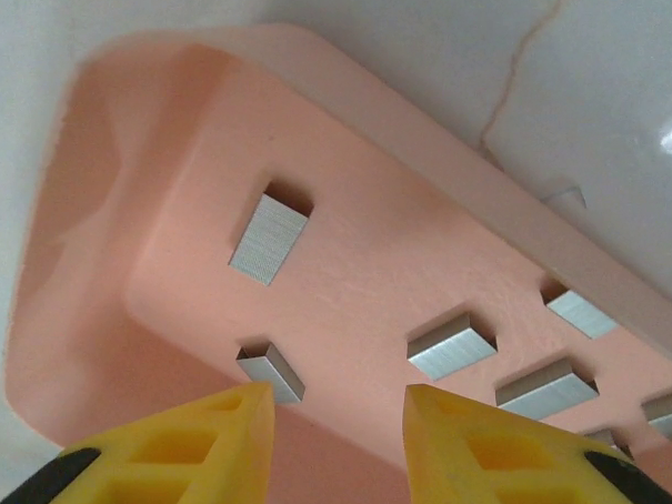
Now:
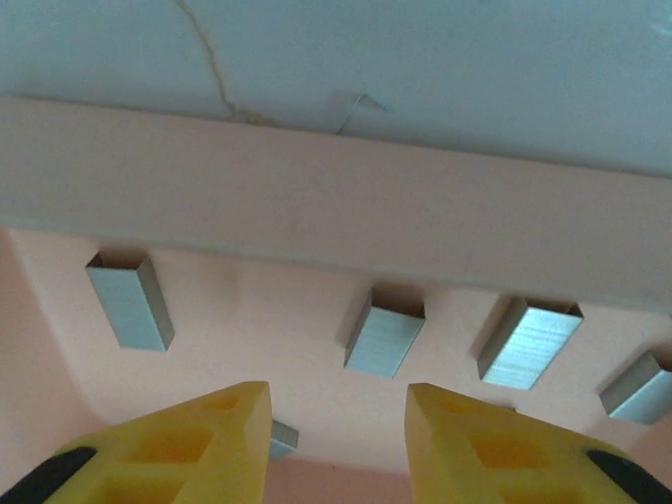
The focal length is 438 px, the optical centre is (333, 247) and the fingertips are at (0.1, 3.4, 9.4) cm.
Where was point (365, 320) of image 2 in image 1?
[454, 334]
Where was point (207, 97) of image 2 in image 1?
[472, 126]
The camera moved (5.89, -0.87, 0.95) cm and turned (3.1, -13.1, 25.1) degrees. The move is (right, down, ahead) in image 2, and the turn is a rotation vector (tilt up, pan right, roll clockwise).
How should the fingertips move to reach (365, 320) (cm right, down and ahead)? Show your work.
Same point in image 1: (454, 334)
Lens distortion: small
With the camera's turn undone = (454, 334) rotated by (-3.1, 13.1, -25.1) degrees = (605, 279)
Shift in x = 605 − 365 = 240 px
Pixels from centre = 605 − 333 = 272 px
Depth = (focal length × move right − pixels from centre × move ahead) ÷ shift = (438 × 5.89 − 272 × 0.95) ÷ 240 = (2579.82 − 258.4) ÷ 240 = 2321.42 ÷ 240 = 9.7 cm
Right of the camera = (x − centre x) × depth ÷ focal length = (365 − 333) × 9.7 ÷ 438 = 0.7 cm
Down from the camera = (y − centre y) × depth ÷ focal length = (320 − 247) × 9.7 ÷ 438 = 1.6 cm
From the fingertips = (right, down, depth) − fingertips = (0.7, 1.6, 9.7) − (0.1, 3.4, 9.4) = (0.6, -1.8, 0.3) cm
Would closing now pinch that exact spot? maybe
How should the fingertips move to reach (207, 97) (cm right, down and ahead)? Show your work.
Same point in image 1: (472, 126)
Lens distortion: small
With the camera's turn undone = (472, 126) rotated by (-3.1, 13.1, -25.1) degrees = (518, 68)
Shift in x = 518 − 207 = 311 px
Pixels from centre = 518 − 333 = 185 px
Depth = (focal length × move right − pixels from centre × move ahead) ÷ shift = (438 × 5.89 − 185 × 0.95) ÷ 311 = (2579.82 − 175.75) ÷ 311 = 2404.07 ÷ 311 = 7.7 cm
Right of the camera = (x − centre x) × depth ÷ focal length = (207 − 333) × 7.7 ÷ 438 = -2.2 cm
Down from the camera = (y − centre y) × depth ÷ focal length = (97 − 247) × 7.7 ÷ 438 = -2.6 cm
From the fingertips = (right, down, depth) − fingertips = (-2.2, -2.6, 7.7) − (0.1, 3.4, 9.4) = (-2.3, -6.0, -1.7) cm
Would closing now pinch that exact spot? no
